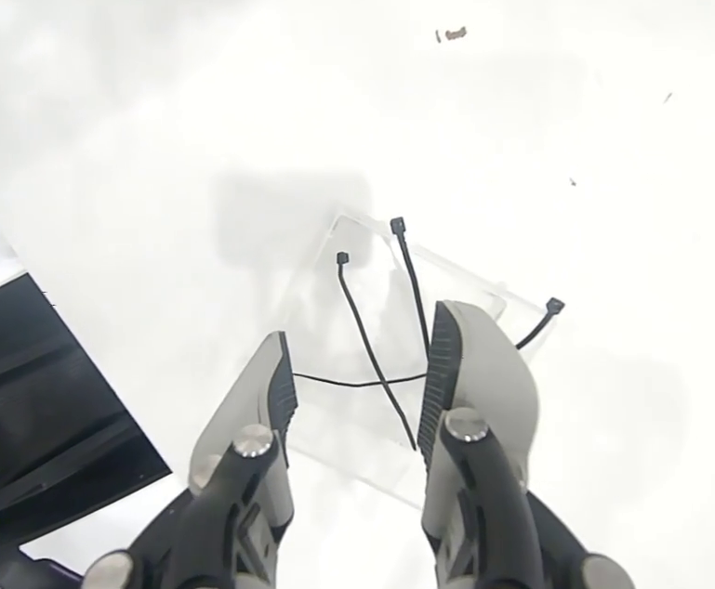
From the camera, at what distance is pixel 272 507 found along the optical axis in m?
0.081

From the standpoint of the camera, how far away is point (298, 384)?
0.651 ft

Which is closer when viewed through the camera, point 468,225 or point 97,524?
point 468,225

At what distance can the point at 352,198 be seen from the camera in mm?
185

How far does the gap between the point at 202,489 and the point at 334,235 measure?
0.129 meters

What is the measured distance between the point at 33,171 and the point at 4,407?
18.89 inches

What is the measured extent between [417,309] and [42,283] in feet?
0.568

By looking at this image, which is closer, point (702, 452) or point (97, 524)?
point (702, 452)

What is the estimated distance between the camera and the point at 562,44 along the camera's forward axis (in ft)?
0.572

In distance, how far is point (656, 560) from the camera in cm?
20.6

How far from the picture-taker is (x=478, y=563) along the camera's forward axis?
2.41 inches

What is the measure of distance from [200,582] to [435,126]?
0.175m

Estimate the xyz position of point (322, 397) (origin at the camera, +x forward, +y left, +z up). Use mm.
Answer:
(199, 17, -51)

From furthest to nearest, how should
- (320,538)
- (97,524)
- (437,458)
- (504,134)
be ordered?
(97,524) > (320,538) > (504,134) > (437,458)

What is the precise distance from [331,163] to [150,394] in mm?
140

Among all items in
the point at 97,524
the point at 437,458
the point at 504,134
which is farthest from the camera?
the point at 97,524

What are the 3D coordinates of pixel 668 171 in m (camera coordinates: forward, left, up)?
(0.180, -0.131, 0.051)

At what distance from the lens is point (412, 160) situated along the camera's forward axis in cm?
18.3

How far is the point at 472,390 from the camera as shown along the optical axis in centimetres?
9.2

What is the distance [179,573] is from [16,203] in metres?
0.195

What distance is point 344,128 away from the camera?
18.2 cm

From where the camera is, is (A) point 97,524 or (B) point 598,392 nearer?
(B) point 598,392

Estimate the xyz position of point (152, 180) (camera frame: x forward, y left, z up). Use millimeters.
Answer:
(186, 90, 49)
